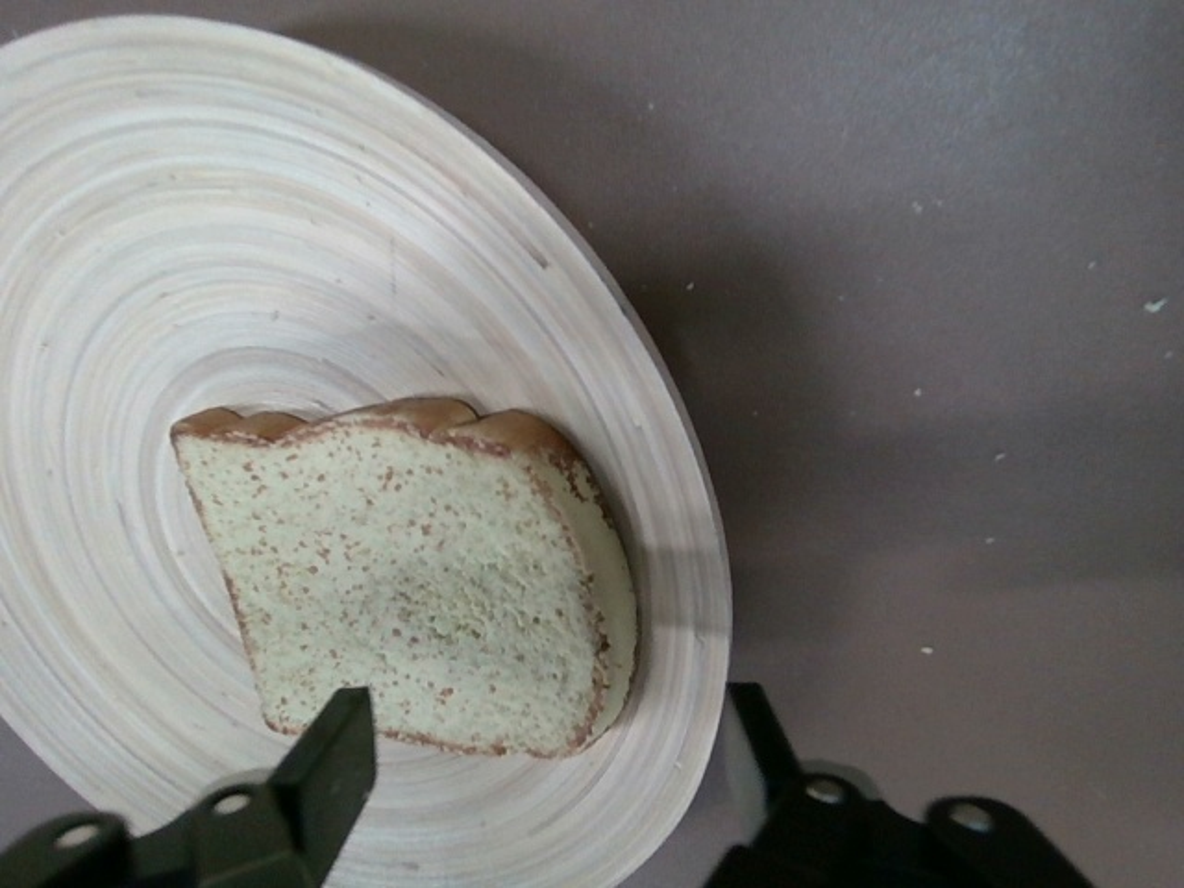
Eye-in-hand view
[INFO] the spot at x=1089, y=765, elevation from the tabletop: 0.000 m
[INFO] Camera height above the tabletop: 0.200 m
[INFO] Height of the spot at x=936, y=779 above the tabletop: 0.000 m
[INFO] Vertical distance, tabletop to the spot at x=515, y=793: 0.029 m
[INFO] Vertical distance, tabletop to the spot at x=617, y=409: 0.037 m
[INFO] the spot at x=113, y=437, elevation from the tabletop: 0.022 m
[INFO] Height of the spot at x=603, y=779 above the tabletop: 0.035 m
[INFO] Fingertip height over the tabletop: 0.075 m
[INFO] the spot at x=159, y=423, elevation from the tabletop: 0.019 m
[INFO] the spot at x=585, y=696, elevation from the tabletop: 0.045 m
